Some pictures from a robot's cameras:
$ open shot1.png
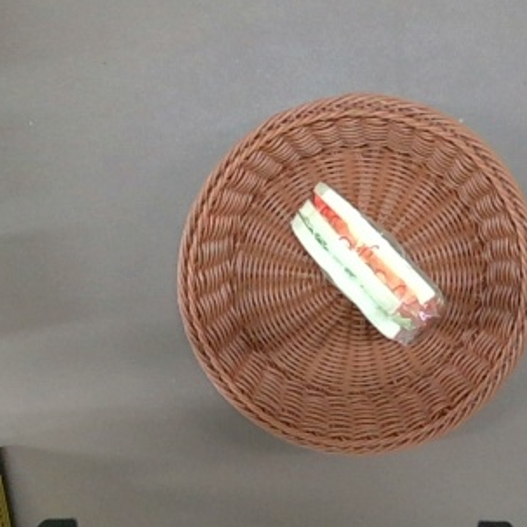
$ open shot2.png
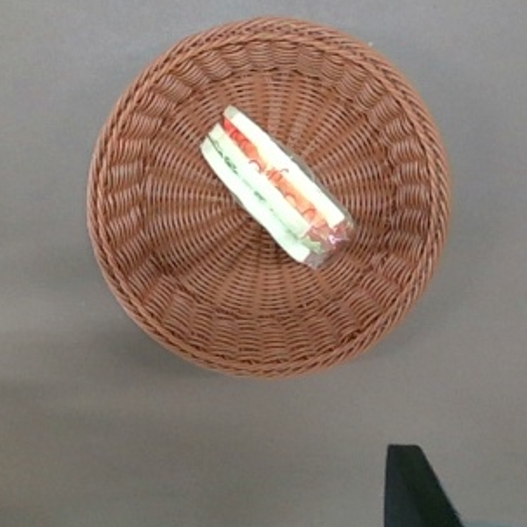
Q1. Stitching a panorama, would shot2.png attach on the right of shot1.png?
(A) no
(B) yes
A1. B

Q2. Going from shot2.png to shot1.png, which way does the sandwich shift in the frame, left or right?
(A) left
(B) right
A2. B

